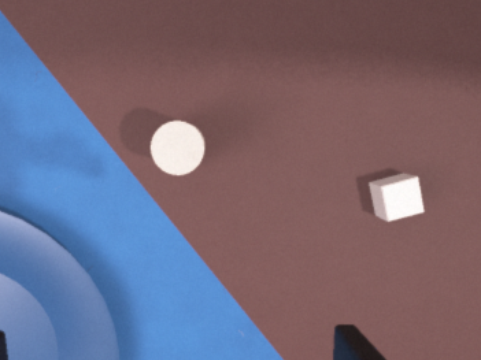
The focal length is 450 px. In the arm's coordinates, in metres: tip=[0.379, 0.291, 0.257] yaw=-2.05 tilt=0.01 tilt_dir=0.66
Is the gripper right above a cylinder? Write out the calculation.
Cylinder: pixel (177, 148)
Going straight down, the gripper lands at: (194, 213)
Gap right in the picture ~ -0.007 m
Gap up in the picture ~ 0.045 m
Picture right, in the arm's axes = (cos(yaw), sin(yaw)) = (cos(-2.05), sin(-2.05)) = (-0.461, -0.887)
Picture up, in the arm's axes = (-sin(yaw), cos(yaw)) = (0.887, -0.461)
Move = gap right * picture right + gap up * picture up = -0.007 * (-0.461, -0.887) + 0.045 * (0.887, -0.461) = (0.043, -0.015) m
New position = tip + move = (0.379, 0.291) + (0.043, -0.015) = (0.422, 0.276) m
Distance to move = sqrt(0.043**2 + (-0.015)**2) = 0.046 m
Lined up (within 0.02 m)? 0.046 >= 0.02, so no
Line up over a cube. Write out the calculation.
Cube: pixel (396, 196)
Going straight down, the gripper lands at: (194, 213)
Gap right in the picture ~ 0.123 m
Gap up in the picture ~ 0.013 m
Picture right, in the arm's axes = (cos(yaw), sin(yaw)) = (cos(-2.05), sin(-2.05)) = (-0.461, -0.887)
Picture up, in the arm's axes = (-sin(yaw), cos(yaw)) = (0.887, -0.461)
Move = gap right * picture right + gap up * picture up = 0.123 * (-0.461, -0.887) + 0.013 * (0.887, -0.461) = (-0.045, -0.115) m
New position = tip + move = (0.379, 0.291) + (-0.045, -0.115) = (0.334, 0.176) m
Distance to move = sqrt((-0.045)**2 + (-0.115)**2) = 0.123 m
Lined up before the move (within 0.02 m)? 0.123 >= 0.02, so no
